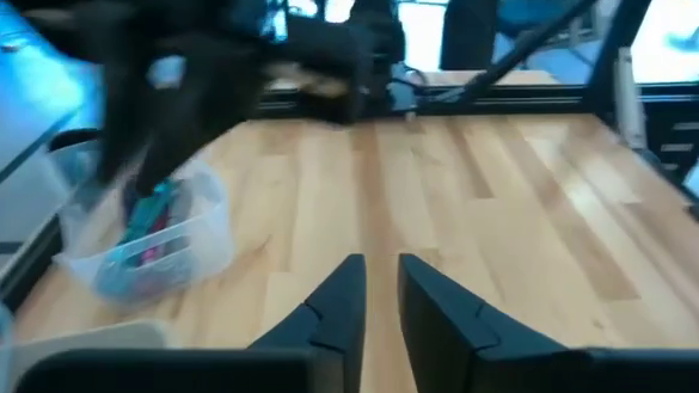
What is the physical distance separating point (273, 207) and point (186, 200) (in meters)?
0.105

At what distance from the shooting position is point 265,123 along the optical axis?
632mm

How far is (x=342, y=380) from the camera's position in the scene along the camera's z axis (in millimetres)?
55

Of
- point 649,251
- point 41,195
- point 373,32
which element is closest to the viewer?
point 649,251

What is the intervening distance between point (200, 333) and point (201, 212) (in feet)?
0.545

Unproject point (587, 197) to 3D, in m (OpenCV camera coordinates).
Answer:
(0.296, 0.002, 0.479)

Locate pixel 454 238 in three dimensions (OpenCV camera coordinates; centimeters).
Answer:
(11.6, 4.6, 42.6)

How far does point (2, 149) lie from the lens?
7.327 feet

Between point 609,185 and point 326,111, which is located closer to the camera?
point 326,111

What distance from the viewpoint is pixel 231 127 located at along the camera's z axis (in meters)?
0.197

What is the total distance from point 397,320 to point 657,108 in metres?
0.608

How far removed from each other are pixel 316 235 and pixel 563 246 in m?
0.268

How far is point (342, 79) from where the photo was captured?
0.177m

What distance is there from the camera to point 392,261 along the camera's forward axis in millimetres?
400

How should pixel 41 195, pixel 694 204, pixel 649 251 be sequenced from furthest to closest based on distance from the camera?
pixel 41 195 → pixel 694 204 → pixel 649 251

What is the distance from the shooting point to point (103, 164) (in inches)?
6.70

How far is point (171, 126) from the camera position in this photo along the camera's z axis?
0.570 ft

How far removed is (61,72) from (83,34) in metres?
3.807

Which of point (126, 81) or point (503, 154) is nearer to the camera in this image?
point (126, 81)

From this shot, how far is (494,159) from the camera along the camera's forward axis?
1.795 feet

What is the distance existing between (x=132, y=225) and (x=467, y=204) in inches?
14.89

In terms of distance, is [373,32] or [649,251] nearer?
[649,251]

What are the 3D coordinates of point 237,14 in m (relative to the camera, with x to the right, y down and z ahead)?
(-0.053, -0.085, 0.182)
